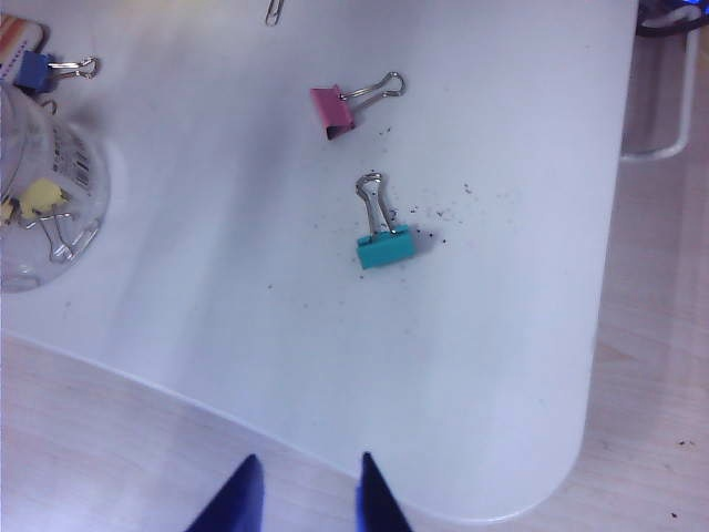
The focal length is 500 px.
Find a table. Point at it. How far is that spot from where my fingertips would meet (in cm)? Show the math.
Where the fingertips would meet: at (313, 460), depth ≈ 9.6 cm
Table: at (465, 367), depth ≈ 21.9 cm
Ahead = object depth - fingertip depth = 21.9 - 9.6 = 12.3 cm
Right of the fingertips ≈ 5.5 cm
Down from the fingertips ≈ 0.8 cm
Straight-line distance = sqrt(ahead^2 + right^2 + down^2) = sqrt(12.3^2 + 5.5^2 + 0.8^2) = 13.5 cm
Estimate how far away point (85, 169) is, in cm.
27.0
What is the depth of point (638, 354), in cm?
26.3
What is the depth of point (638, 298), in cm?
27.0
